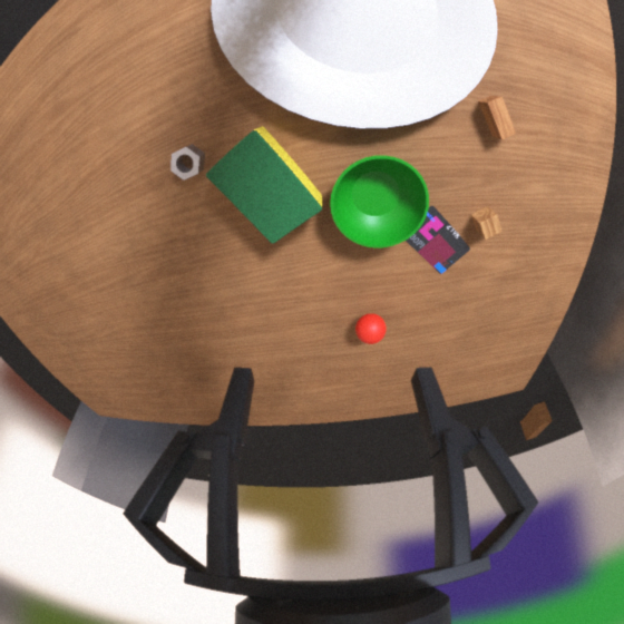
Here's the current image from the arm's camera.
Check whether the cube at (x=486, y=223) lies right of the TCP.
yep
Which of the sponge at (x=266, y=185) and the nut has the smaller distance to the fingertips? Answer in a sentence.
Checking the sponge at (x=266, y=185) against the nut, the one nearer my gripper is the sponge.
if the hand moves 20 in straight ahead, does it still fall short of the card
nope
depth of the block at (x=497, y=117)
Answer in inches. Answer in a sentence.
The block at (x=497, y=117) sits 7.4 in from the camera.
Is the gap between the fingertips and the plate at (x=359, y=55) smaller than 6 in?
nope
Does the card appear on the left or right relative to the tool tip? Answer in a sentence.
In this image, the card sits on the gripper's right.
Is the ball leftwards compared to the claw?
nope
